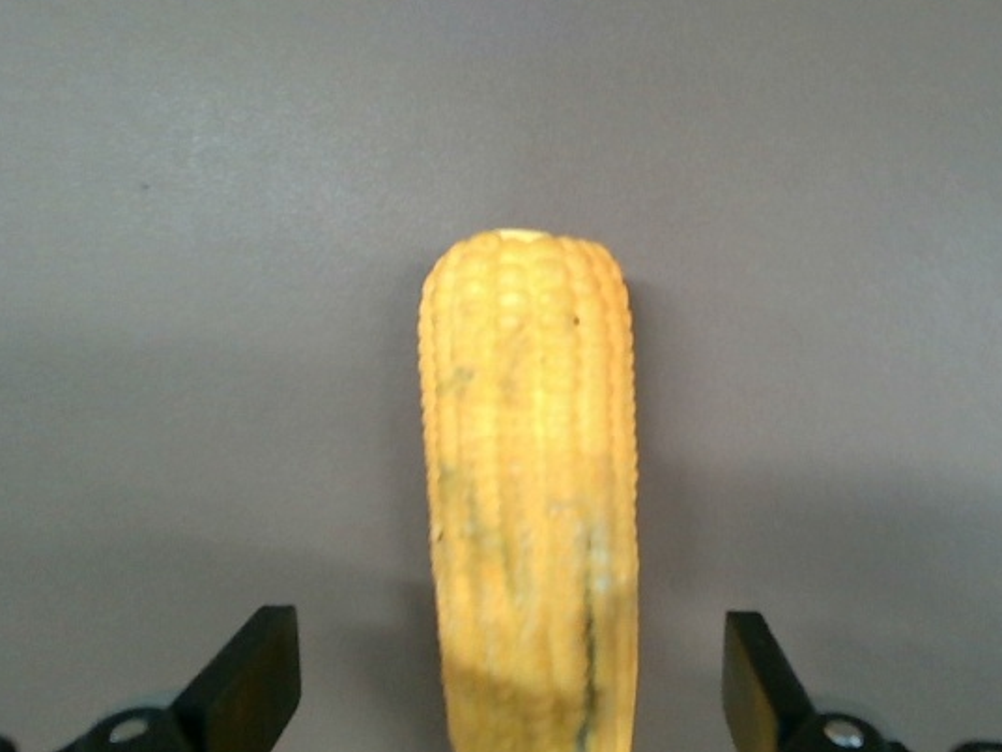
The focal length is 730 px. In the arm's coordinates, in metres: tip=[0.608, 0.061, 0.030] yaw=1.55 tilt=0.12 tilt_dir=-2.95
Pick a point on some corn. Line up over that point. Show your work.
Corn: pixel (526, 318)
Where the gripper would land: (517, 627)
Offset right in the image ≈ 0.004 m
Offset up in the image ≈ 0.069 m
Image right, in the arm's axes = (cos(yaw), sin(yaw)) = (cos(1.55), sin(1.55)) = (0.021, 1.000)
Image up, in the arm's axes = (-sin(yaw), cos(yaw)) = (-1.000, 0.021)
Move = offset right * image right + offset up * image up = 0.004 * (0.021, 1.000) + 0.069 * (-1.000, 0.021) = (-0.069, 0.005) m
New position = tip + move = (0.608, 0.061) + (-0.069, 0.005) = (0.539, 0.066) m
Distance to move = sqrt((-0.069)^2 + 0.005^2) = 0.069 m
Lined up already (within 0.02 m)? 0.069 >= 0.02, so no
